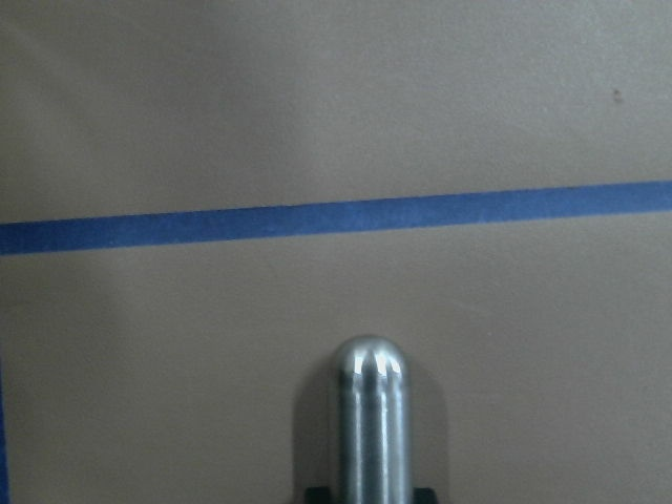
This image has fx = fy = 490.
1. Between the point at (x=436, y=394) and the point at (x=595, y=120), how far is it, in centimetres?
That's roughly 10.1 centimetres.
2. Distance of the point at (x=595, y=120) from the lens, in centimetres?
15.6 centimetres, roughly.
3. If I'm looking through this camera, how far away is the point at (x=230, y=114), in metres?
0.154 metres, roughly.
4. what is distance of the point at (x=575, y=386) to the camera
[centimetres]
15.4 centimetres, roughly.
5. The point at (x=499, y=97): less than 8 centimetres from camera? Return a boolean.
False
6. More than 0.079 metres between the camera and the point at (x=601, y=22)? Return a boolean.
True
